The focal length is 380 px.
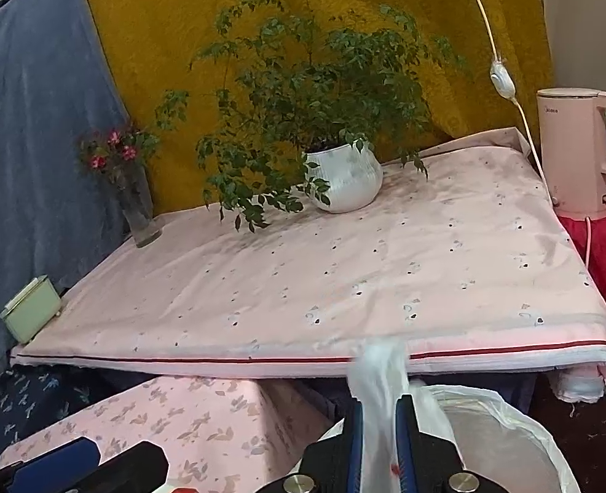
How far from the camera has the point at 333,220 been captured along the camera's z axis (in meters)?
0.756

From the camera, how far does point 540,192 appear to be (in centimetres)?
57.1

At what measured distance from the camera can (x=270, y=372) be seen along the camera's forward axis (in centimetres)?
43.9

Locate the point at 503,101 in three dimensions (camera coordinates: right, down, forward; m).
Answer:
(0.425, -0.347, 0.733)

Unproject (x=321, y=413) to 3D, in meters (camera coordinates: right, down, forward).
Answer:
(0.025, 0.279, 0.598)

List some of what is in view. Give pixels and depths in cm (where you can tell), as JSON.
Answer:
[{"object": "bin", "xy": [522, 438], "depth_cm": 24.4}, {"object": "blurred white tissue", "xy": [378, 395]}]

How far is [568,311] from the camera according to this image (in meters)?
0.310

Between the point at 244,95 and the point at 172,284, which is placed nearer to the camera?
the point at 172,284

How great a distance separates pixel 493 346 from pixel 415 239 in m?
0.273

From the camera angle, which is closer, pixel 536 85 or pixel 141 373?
pixel 141 373

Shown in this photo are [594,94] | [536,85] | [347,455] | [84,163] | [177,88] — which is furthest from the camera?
[84,163]

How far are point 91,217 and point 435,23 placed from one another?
1196 millimetres

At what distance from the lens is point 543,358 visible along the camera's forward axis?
0.956 ft

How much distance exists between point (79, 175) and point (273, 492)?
1.365 m

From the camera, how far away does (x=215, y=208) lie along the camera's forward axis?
1222 millimetres

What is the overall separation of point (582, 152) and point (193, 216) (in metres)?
1.112

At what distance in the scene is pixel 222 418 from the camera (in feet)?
1.350

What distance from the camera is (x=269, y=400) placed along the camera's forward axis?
1.516 ft
